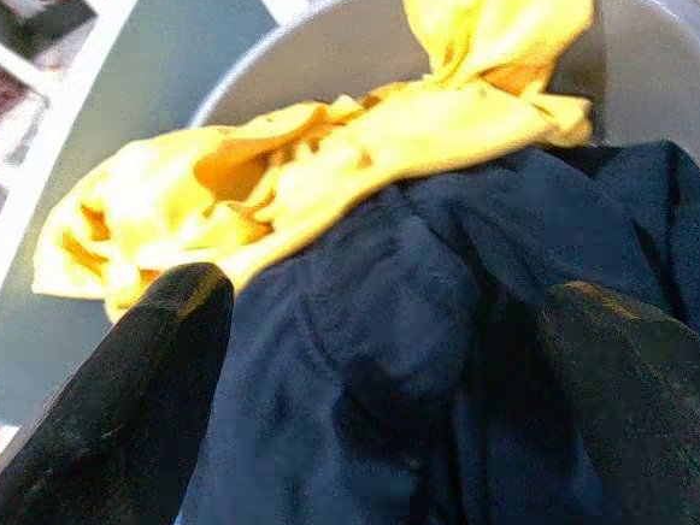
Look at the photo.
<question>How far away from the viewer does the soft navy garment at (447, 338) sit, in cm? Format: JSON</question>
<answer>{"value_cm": 12.1}</answer>
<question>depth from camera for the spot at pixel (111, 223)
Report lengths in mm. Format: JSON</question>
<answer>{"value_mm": 229}</answer>
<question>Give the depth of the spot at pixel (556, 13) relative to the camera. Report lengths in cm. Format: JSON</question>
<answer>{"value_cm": 26.4}</answer>
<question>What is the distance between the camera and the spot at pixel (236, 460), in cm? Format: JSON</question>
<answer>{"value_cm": 13.2}</answer>
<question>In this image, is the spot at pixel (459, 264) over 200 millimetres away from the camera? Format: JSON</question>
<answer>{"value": false}</answer>
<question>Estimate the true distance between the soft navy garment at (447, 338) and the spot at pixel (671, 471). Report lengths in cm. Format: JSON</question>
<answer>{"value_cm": 6.1}</answer>
